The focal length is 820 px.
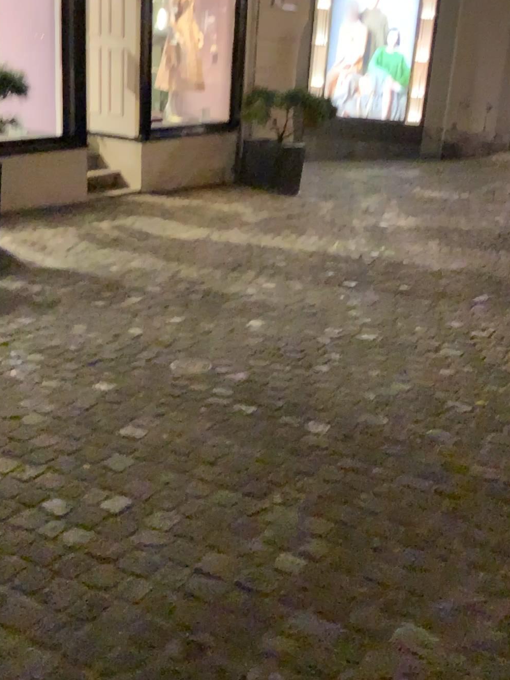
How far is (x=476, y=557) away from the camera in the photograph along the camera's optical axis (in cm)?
226

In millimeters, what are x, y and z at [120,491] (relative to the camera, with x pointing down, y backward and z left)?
(471, -2559, 418)

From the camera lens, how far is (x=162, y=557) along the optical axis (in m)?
2.22

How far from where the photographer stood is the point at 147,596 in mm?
2045

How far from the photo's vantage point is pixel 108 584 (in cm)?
209

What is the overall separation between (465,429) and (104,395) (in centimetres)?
142

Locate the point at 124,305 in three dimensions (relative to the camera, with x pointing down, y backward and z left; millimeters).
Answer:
(-195, -4679, 748)

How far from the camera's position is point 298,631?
6.33 ft

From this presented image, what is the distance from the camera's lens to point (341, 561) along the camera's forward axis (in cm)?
223

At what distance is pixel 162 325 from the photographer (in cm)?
433

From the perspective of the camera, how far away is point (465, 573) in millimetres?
2190

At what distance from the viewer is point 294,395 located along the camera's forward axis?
340 centimetres

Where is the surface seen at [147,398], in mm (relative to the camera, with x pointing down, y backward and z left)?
(236, -3302, 433)
